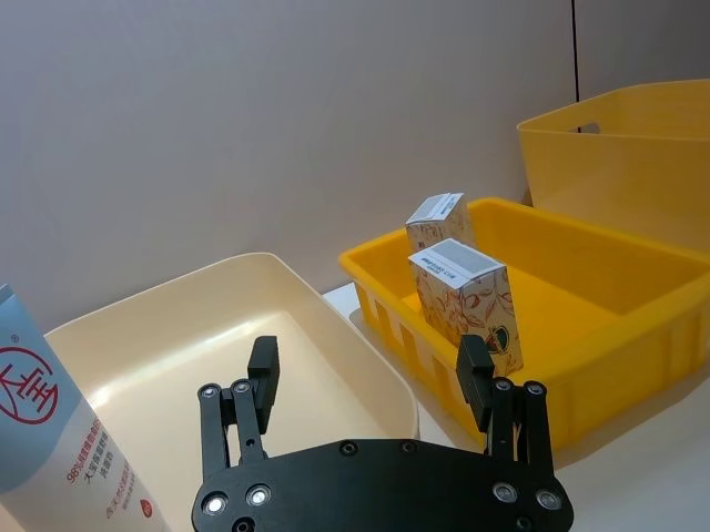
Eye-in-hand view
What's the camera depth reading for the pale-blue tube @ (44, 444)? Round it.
About 7in.
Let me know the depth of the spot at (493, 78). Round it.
About 20in.
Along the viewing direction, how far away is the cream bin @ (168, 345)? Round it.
About 18in.
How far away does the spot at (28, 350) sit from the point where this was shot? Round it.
About 8in.
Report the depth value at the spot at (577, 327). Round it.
About 13in.
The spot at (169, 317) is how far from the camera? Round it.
About 18in.
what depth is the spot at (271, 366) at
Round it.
About 7in.
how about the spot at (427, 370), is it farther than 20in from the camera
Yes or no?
No.
